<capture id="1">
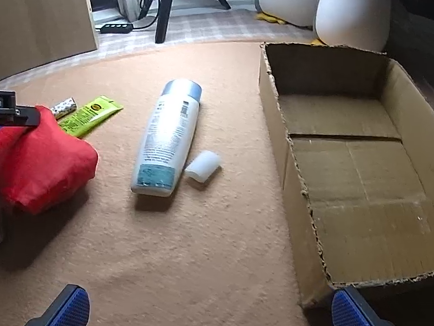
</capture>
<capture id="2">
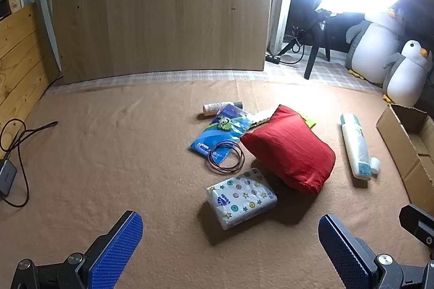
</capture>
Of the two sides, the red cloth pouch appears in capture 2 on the right.
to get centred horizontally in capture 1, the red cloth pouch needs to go right.
